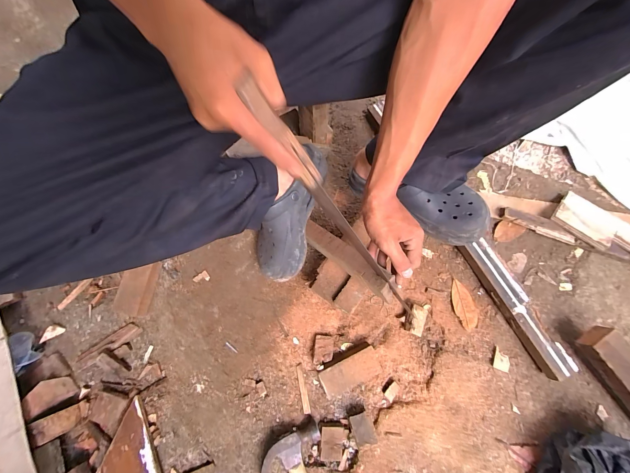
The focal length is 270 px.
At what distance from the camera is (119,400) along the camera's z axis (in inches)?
20.04

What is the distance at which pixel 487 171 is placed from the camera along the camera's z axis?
2.207 ft

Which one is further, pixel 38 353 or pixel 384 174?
pixel 38 353

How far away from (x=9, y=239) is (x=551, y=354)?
815 mm

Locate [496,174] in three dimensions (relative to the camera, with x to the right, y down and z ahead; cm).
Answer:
(44.6, -15.3, 67.4)

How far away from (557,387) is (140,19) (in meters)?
0.827

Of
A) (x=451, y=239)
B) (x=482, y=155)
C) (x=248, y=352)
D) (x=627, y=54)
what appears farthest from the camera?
(x=248, y=352)

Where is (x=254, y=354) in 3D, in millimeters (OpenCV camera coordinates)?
(-124, 241, 562)

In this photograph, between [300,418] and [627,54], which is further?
[300,418]

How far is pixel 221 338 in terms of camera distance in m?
0.566

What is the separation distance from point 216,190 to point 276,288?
26.1 cm

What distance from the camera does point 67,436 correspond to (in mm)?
505

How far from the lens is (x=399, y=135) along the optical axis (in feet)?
1.017

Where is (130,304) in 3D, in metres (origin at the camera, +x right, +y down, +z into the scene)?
(-0.365, 0.134, 0.544)

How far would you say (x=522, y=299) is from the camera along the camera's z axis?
0.545 m

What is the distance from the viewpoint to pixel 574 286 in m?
0.587

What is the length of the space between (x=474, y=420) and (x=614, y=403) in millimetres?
274

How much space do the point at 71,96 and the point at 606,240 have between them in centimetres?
92.8

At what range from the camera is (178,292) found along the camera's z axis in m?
0.594

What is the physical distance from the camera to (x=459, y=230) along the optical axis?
46.9 cm

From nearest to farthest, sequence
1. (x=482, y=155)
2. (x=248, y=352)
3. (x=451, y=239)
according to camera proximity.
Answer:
(x=482, y=155)
(x=451, y=239)
(x=248, y=352)

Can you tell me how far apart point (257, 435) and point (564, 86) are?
681 mm

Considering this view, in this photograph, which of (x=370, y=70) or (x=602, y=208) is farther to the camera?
(x=602, y=208)
